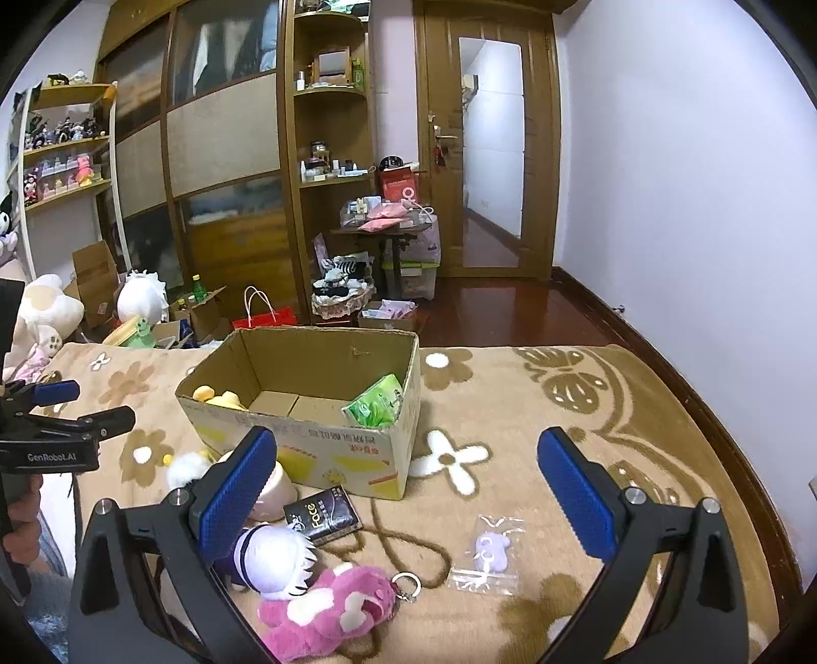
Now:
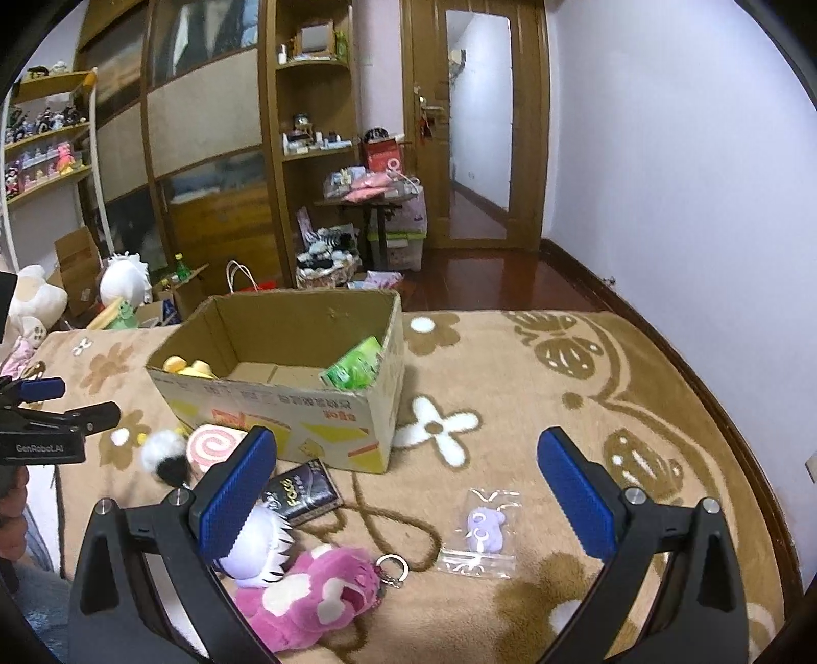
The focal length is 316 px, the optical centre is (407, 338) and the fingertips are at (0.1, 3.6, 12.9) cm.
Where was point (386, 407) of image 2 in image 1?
[404, 441]
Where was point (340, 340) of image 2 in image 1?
[361, 376]
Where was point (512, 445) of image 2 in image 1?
[519, 476]
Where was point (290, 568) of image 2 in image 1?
[314, 583]
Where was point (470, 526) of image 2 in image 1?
[478, 548]
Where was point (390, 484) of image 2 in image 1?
[406, 510]
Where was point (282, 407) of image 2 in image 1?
[310, 440]
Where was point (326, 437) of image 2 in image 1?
[348, 467]
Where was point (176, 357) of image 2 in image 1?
[205, 387]
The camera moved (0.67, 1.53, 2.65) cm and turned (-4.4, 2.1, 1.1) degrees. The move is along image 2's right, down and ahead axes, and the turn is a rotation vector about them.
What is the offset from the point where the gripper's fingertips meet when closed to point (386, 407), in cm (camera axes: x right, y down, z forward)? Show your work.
In image 1: (404, 441)
Lens distortion: small
With the camera's turn undone = (404, 441) rotated by (4.4, -2.1, -1.1) degrees = (394, 415)
Parallax in x = 394 - 386 = 8 px, too small to triangulate
Depth ≈ 25.3 cm
Right of the camera = (x - centre x) * depth / focal length = (386 - 407) * 25.3 / 316 = -1.7 cm
Down from the camera = (y - centre y) * depth / focal length = (407 - 338) * 25.3 / 316 = 5.5 cm
Offset = (right, down, depth) - fingertips = (-1.7, 5.5, 25.3) - (0.1, 3.6, 12.9) = (-1.8, 1.9, 12.4) cm
Would closing now pinch that exact spot? no
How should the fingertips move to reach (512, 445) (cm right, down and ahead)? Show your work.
In image 1: (519, 476)
Lens distortion: too large to triangulate
Depth ≈ 27.7 cm
Right of the camera ≈ 10.0 cm
Down from the camera ≈ 10.1 cm
Offset = (right, down, depth) - fingertips = (10.0, 10.1, 27.7) - (0.1, 3.6, 12.9) = (9.9, 6.5, 14.8) cm
Would closing now pinch that exact spot? no
